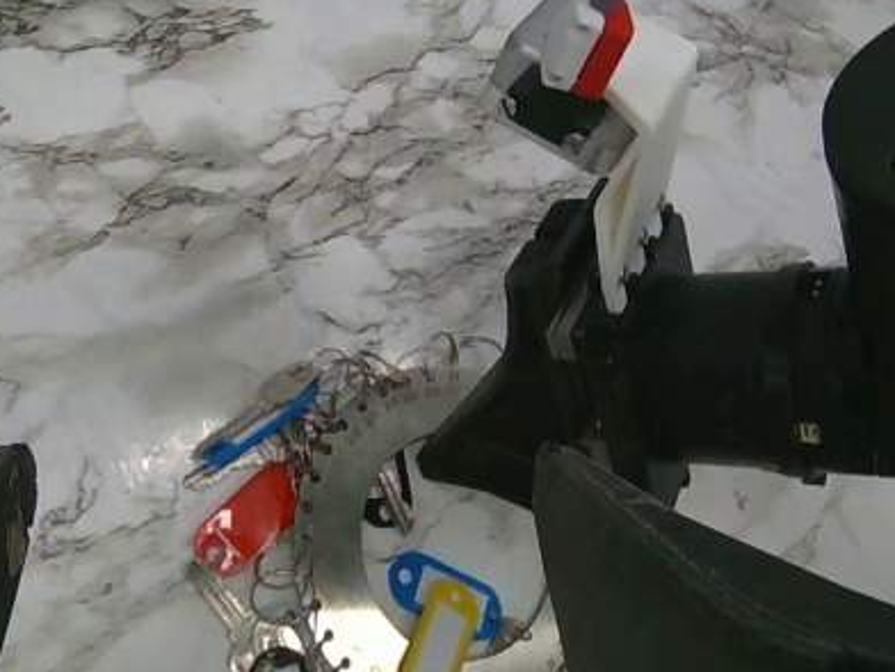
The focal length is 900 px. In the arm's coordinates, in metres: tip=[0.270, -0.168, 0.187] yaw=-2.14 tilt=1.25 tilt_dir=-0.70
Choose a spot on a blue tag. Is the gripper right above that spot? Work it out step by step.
Blue tag: pixel (412, 572)
Spot straight below the gripper: (114, 578)
Gap right in the image ≈ 0.111 m
Gap up in the image ≈ 0.006 m
Image right, in the arm's axes = (cos(yaw), sin(yaw)) = (cos(-2.14), sin(-2.14)) = (-0.539, -0.842)
Image up, in the arm's axes = (-sin(yaw), cos(yaw)) = (0.842, -0.539)
Move = gap right × image right + gap up × image up = 0.111 × (-0.539, -0.842) + 0.006 × (0.842, -0.539) = (-0.055, -0.097) m
New position = tip + move = (0.270, -0.168) + (-0.055, -0.097) = (0.215, -0.265) m
Distance to move = √((-0.055)² + (-0.097)²) = 0.112 m
Lined up (within 0.02 m)? 0.112 ≥ 0.02, so no
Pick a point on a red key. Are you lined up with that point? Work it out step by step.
Red key: pixel (259, 510)
Spot straight below the gripper: (114, 578)
Gap right in the image ≈ 0.049 m
Gap up in the image ≈ 0.025 m
Image right, in the arm's axes = (cos(yaw), sin(yaw)) = (cos(-2.14), sin(-2.14)) = (-0.539, -0.842)
Image up, in the arm's axes = (-sin(yaw), cos(yaw)) = (0.842, -0.539)
Move = gap right × image right + gap up × image up = 0.049 × (-0.539, -0.842) + 0.025 × (0.842, -0.539) = (-0.005, -0.055) m
New position = tip + move = (0.270, -0.168) + (-0.005, -0.055) = (0.265, -0.223) m
Distance to move = √((-0.005)² + (-0.055)²) = 0.055 m
Lined up (within 0.02 m)? 0.055 ≥ 0.02, so no
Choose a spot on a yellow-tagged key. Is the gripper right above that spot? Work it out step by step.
Yellow-tagged key: pixel (432, 664)
Spot straight below the gripper: (114, 578)
Gap right in the image ≈ 0.118 m
Gap up in the image ≈ -0.027 m
Image right, in the arm's axes = (cos(yaw), sin(yaw)) = (cos(-2.14), sin(-2.14)) = (-0.539, -0.842)
Image up, in the arm's axes = (-sin(yaw), cos(yaw)) = (0.842, -0.539)
Move = gap right × image right + gap up × image up = 0.118 × (-0.539, -0.842) + (-0.027) × (0.842, -0.539) = (-0.086, -0.085) m
New position = tip + move = (0.270, -0.168) + (-0.086, -0.085) = (0.184, -0.253) m
Distance to move = √((-0.086)² + (-0.085)²) = 0.121 m
Lined up (within 0.02 m)? 0.121 ≥ 0.02, so no
